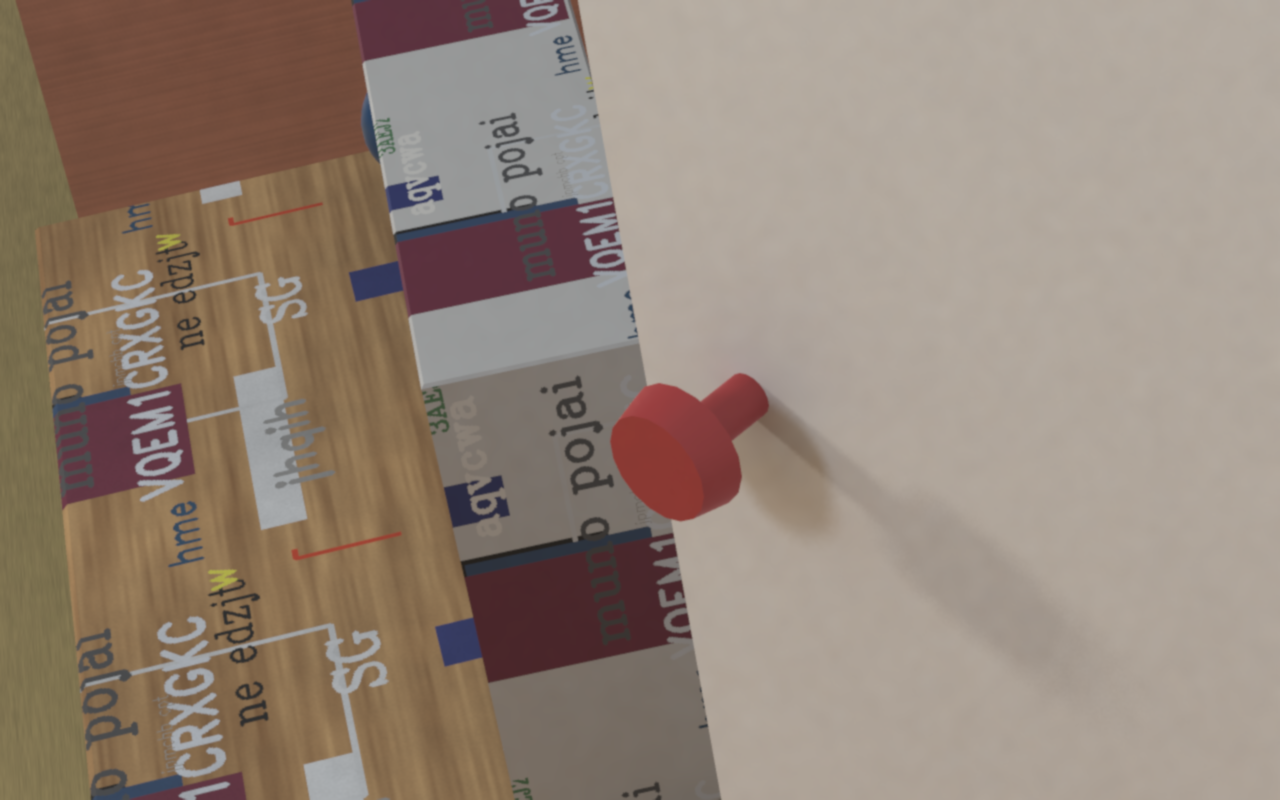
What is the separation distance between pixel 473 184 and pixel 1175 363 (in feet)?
1.074

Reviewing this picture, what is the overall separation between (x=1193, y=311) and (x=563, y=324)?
270 millimetres

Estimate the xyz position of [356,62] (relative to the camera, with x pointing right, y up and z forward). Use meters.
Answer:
(-0.129, 0.153, 1.529)

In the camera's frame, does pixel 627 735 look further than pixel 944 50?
Yes

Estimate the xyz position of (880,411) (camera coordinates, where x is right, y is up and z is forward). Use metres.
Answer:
(0.046, -0.002, 0.641)

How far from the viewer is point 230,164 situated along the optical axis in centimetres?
154.5

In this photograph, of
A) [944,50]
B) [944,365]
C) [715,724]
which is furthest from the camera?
[715,724]

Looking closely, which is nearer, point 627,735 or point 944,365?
point 944,365

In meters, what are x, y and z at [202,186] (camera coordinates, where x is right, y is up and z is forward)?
(-0.201, 0.098, 1.548)

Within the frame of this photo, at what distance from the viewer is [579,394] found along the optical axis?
31.85 inches

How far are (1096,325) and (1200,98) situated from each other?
59mm

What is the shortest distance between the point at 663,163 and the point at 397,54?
0.988 feet

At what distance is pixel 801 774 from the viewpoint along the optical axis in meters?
0.727

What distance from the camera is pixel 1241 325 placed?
0.562 metres

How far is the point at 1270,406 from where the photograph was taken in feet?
1.861

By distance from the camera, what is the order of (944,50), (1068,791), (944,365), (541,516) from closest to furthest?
(944,50) → (944,365) → (1068,791) → (541,516)

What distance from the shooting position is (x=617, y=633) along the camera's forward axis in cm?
85.2

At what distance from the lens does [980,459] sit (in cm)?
62.8

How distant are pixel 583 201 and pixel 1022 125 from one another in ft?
0.971

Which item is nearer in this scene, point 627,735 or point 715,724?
point 715,724

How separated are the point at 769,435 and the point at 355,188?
522 millimetres

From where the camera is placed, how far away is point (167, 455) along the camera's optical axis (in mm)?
1055

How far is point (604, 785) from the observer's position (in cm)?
87.9
